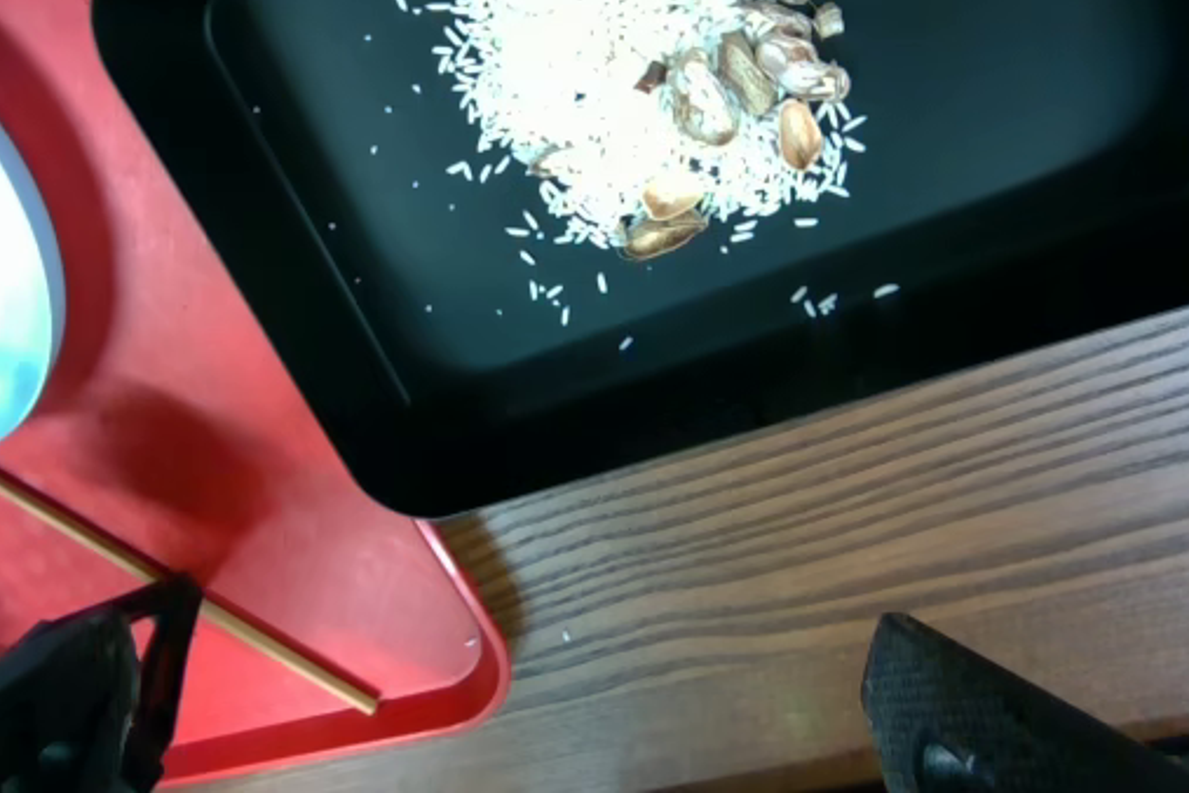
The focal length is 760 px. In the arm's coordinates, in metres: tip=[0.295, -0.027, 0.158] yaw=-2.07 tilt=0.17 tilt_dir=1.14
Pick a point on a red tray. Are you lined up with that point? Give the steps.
Red tray: at (170, 442)
Spot straight below the gripper: (591, 261)
Gap right in the image ≈ -0.168 m
Gap up in the image ≈ -0.088 m
Image right, in the arm's axes = (cos(yaw), sin(yaw)) = (cos(-2.07), sin(-2.07)) = (-0.479, -0.878)
Image up, in the arm's axes = (-sin(yaw), cos(yaw)) = (0.878, -0.479)
Move = gap right × image right + gap up × image up = -0.168 × (-0.479, -0.878) + (-0.088) × (0.878, -0.479) = (0.003, 0.190) m
Goal = tip + move = (0.295, -0.027) + (0.003, 0.190) = (0.298, 0.163) m
Distance to move = √(0.003² + 0.190²) = 0.190 m
Lined up (within 0.02 m)? 0.190 ≥ 0.02, so no
